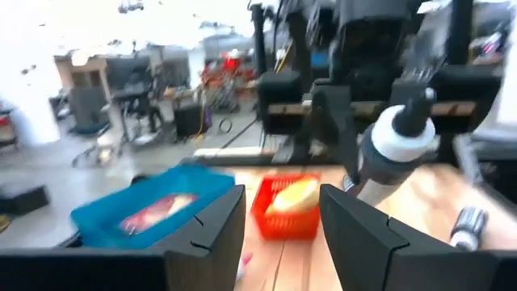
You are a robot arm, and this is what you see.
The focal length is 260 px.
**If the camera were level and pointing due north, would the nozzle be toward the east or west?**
east

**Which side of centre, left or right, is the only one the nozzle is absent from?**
left

